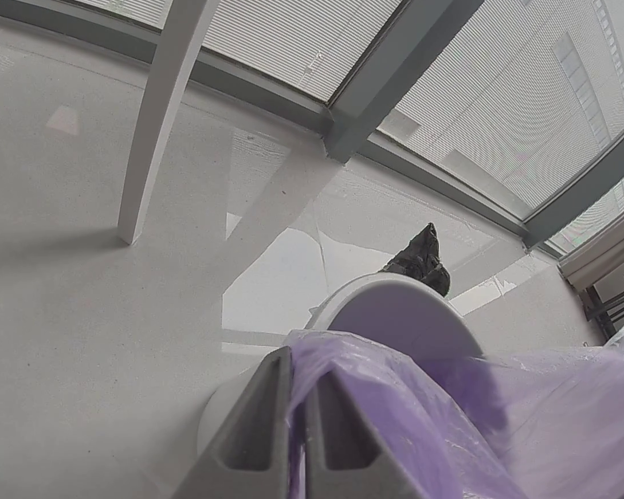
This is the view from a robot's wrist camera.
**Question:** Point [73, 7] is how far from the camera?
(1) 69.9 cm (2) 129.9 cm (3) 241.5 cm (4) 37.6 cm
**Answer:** 4

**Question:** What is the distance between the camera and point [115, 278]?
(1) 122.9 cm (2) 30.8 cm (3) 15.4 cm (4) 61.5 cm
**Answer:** 2

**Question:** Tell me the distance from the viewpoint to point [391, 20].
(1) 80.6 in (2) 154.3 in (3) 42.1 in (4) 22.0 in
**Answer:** 4

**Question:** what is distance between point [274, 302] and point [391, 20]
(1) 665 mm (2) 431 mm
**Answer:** 1

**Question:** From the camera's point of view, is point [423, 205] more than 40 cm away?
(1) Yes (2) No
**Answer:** 1

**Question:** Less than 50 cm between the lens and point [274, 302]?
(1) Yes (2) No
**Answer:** 1

